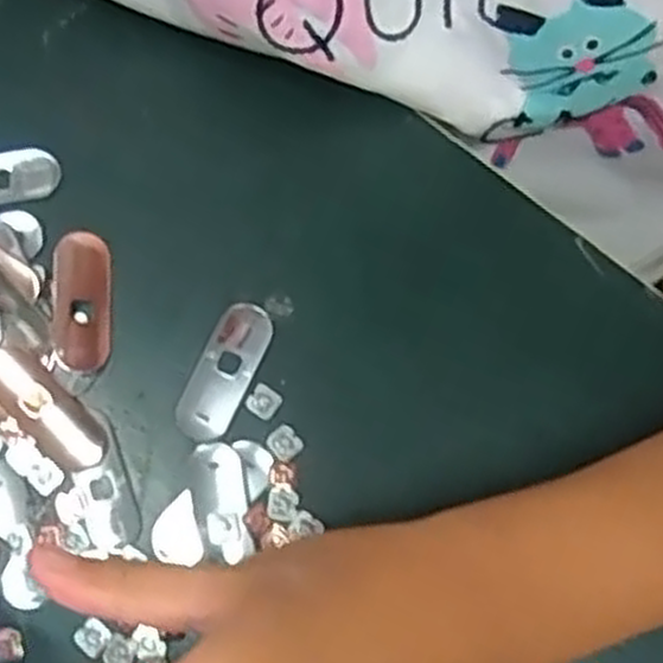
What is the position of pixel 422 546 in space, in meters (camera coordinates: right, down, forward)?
(0.025, 0.060, 0.258)

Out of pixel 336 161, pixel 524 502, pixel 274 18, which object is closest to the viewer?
pixel 524 502

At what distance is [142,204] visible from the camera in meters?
0.336

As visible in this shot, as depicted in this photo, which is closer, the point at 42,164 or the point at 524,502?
the point at 524,502

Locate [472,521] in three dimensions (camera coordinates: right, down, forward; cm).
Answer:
(4.0, 5.4, 26.5)

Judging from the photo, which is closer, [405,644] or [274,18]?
[405,644]

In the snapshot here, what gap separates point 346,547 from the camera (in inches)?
10.13

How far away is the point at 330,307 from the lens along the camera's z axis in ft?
1.079

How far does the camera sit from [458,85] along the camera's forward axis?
33.5 cm

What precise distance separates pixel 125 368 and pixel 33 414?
3.4cm

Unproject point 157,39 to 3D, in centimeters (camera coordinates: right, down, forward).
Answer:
(-6.5, -10.9, 34.7)

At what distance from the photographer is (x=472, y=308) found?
1.068ft

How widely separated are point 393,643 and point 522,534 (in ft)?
0.160

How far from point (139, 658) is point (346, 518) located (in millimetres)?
81

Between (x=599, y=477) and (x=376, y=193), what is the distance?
0.129 metres

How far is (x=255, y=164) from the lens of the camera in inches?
13.44

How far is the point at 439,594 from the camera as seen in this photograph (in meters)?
0.247

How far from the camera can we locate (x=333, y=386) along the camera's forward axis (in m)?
0.321

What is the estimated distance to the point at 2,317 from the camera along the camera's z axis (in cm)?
31.6

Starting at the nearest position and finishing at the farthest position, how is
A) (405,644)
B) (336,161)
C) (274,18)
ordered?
(405,644)
(274,18)
(336,161)

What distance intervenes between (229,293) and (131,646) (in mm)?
124

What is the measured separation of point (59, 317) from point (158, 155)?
2.74 inches

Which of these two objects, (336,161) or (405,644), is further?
(336,161)
